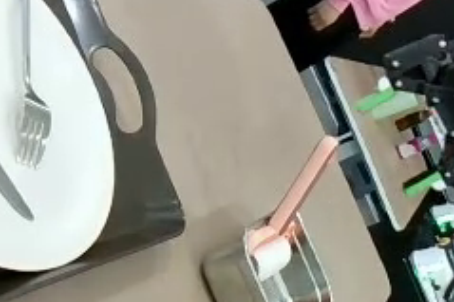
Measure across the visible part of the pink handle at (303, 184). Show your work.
Real span ~ 10.9 cm
Edge pixels: (274, 228), (334, 138)
Span in the image = sqrt((334 - 274)**2 + (228 - 138)**2) = 108 px
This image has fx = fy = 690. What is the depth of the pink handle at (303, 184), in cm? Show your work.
Distance from the camera = focal length * real span / span in the image = 690 * 10.9 / 108 = 69.6 cm
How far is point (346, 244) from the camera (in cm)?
110.1
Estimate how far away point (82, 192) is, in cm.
49.7
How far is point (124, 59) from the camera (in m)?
0.612
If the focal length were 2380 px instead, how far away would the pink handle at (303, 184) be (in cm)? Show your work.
Distance from the camera = focal length * real span / span in the image = 2380 * 10.9 / 108 = 240.2 cm
